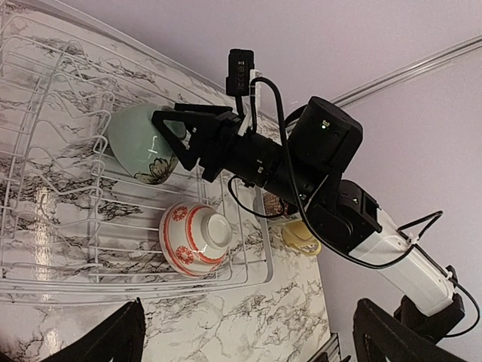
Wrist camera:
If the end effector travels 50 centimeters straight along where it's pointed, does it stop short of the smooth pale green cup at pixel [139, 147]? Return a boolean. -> false
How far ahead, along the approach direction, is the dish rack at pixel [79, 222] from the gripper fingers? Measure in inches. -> 6.1 inches
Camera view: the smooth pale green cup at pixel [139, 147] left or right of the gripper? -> left
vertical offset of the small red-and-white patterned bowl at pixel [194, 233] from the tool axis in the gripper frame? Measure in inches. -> 3.8 inches down
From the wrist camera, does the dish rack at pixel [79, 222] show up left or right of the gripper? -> left
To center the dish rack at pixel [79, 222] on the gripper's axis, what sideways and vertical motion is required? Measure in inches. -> 8.0 inches left / 2.4 inches down
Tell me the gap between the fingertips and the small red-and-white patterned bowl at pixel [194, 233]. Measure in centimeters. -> 23.0 centimeters
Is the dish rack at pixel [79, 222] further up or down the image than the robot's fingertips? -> up
